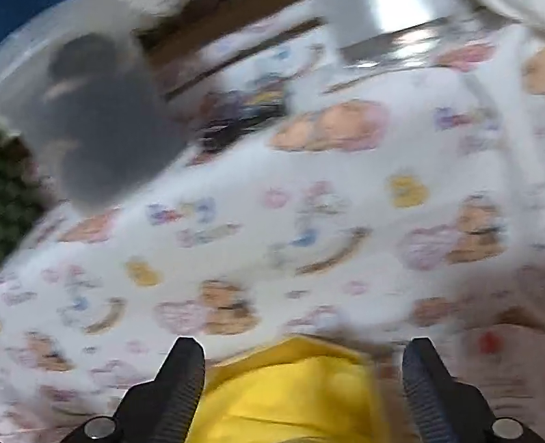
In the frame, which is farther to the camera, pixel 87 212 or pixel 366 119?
pixel 87 212

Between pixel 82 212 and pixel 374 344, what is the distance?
17.7 cm

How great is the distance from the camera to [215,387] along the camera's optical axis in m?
0.22

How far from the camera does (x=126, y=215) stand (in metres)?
0.19

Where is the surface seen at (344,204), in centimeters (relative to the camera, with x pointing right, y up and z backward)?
(3.1, 0.7, -17.7)

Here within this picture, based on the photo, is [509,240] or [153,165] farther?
[153,165]

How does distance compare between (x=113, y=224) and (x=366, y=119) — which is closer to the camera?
(x=366, y=119)

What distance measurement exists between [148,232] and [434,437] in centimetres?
15.0

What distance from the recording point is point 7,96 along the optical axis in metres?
0.18

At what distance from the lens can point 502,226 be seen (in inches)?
7.00

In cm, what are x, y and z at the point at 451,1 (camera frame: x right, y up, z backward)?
(8.6, 11.0, -17.3)

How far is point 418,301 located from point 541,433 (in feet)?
0.31

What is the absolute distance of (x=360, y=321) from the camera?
21.1 cm

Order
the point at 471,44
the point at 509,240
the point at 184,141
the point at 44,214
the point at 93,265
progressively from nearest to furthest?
the point at 471,44
the point at 509,240
the point at 93,265
the point at 184,141
the point at 44,214

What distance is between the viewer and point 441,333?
0.696 feet

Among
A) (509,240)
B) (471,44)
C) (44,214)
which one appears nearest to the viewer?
(471,44)

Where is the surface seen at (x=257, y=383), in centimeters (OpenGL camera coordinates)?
(-0.9, -8.7, -21.4)

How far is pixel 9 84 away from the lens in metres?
0.18

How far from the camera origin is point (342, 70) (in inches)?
8.04

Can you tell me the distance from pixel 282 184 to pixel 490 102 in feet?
0.30

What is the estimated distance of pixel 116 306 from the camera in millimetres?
214

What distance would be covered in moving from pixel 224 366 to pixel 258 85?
167mm

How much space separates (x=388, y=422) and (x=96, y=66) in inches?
8.12
